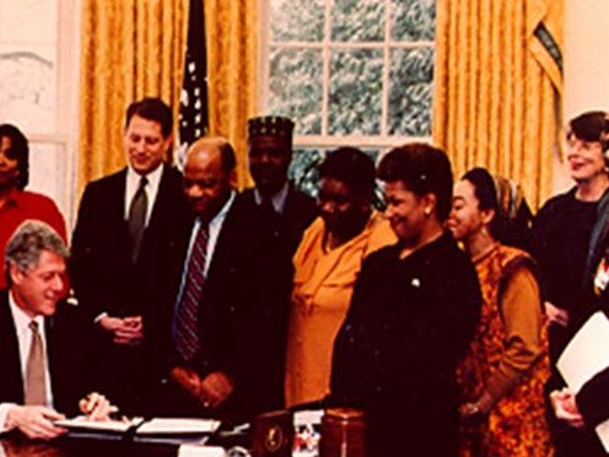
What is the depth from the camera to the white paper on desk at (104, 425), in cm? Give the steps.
Edge pixels: (56, 424), (139, 424)
Actual size across the line of sight ≈ 23.7 cm
Apparent size = 139 − 56 = 83 px
Focal length ≈ 1410 px
Depth = focal length × actual size / apparent size = 1410 × 23.7 / 83 = 402.6 cm
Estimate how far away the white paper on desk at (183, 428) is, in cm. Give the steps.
Edge pixels: (136, 427), (219, 427)
Actual size across the line of sight ≈ 24.0 cm
Apparent size = 219 − 136 = 83 px
Depth = focal length × actual size / apparent size = 1410 × 24.0 / 83 = 407.7 cm
